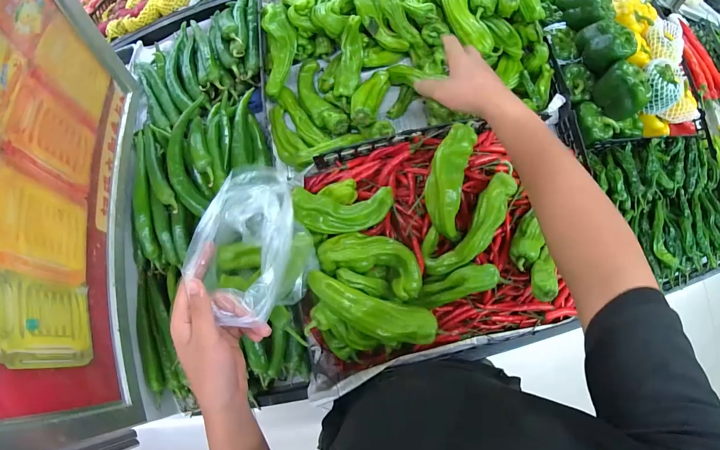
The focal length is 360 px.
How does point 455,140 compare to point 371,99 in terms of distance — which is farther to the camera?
point 371,99

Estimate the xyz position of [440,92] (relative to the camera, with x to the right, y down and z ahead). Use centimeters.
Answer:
(9.0, -16.1, 40.6)

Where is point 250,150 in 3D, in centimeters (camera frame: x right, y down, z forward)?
(-17.3, -11.8, 54.2)

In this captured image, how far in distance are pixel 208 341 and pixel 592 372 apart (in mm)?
324

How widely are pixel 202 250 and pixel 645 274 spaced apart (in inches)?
15.83

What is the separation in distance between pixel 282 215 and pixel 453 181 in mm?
215

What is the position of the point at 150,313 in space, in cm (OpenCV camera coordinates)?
(-33.8, 12.4, 49.1)

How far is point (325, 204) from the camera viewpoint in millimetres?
474

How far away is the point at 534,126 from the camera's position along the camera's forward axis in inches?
12.58

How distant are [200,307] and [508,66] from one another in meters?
0.597

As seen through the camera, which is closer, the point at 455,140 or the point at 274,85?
the point at 455,140

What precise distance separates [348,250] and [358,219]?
4.4cm

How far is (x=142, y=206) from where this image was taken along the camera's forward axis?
476mm

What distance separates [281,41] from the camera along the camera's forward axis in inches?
22.40

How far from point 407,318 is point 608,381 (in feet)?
0.919

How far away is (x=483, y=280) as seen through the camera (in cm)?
44.8

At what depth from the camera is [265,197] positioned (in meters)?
0.364

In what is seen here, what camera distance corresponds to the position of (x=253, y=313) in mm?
303

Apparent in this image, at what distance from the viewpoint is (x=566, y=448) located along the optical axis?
0.175 m

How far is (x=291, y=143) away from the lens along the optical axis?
592 millimetres
